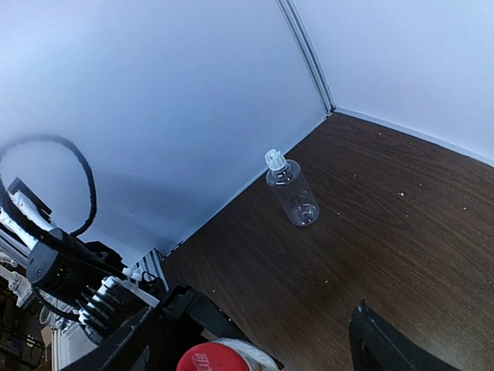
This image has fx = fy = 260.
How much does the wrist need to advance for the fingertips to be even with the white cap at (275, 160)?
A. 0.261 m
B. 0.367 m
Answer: B
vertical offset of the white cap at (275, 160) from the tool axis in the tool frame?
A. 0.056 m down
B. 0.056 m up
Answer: A
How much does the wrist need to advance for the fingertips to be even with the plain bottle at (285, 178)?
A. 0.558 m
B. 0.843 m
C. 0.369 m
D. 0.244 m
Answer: C
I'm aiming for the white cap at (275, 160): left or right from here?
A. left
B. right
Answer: B
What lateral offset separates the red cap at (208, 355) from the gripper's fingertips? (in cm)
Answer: 1.9 cm to the left.
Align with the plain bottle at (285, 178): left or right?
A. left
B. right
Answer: B
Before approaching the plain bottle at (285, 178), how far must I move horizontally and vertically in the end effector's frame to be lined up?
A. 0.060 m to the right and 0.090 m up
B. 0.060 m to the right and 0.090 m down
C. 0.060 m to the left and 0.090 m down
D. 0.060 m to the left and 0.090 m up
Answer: B
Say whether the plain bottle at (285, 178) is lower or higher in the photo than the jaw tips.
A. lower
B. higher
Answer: B
